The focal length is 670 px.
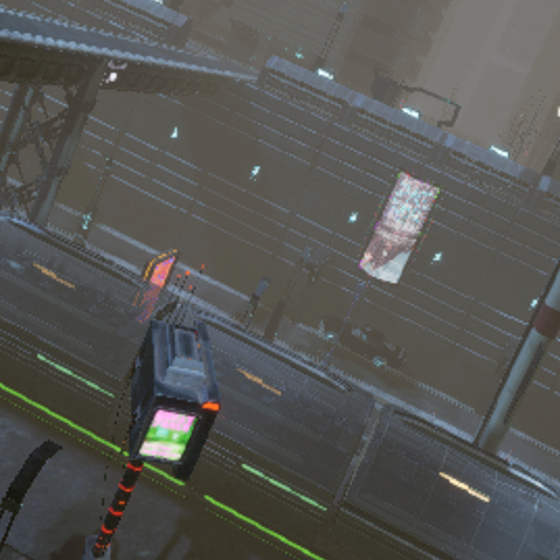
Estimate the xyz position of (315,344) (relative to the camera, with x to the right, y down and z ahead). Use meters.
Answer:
(2.25, 3.41, 40.01)

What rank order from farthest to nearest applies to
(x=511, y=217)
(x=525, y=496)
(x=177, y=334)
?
(x=511, y=217) > (x=525, y=496) > (x=177, y=334)

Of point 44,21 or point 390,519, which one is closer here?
point 390,519

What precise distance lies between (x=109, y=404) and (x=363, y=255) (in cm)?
1820

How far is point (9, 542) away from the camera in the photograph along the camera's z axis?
2258 cm

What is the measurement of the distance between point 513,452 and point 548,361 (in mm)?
5439

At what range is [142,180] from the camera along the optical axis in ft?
140

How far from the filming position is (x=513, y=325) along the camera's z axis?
3832 centimetres

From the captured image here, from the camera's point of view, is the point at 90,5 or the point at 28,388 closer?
the point at 28,388

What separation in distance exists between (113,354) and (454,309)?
20.6 m

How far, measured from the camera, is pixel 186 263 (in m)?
43.7

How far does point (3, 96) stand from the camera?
4423cm

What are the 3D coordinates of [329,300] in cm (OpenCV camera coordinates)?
(320, 100, 4136)

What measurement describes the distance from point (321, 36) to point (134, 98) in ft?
50.3

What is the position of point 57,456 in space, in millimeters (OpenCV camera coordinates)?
(-7515, 5786, 26353)

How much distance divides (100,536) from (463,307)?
2838 cm

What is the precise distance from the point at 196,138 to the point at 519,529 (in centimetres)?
2778

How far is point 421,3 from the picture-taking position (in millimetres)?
51943

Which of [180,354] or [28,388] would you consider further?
[28,388]

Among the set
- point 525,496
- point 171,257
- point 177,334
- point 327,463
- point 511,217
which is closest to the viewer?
point 177,334

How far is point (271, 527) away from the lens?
26.4 meters

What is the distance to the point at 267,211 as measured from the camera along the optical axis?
40.9 meters

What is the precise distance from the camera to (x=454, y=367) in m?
40.1
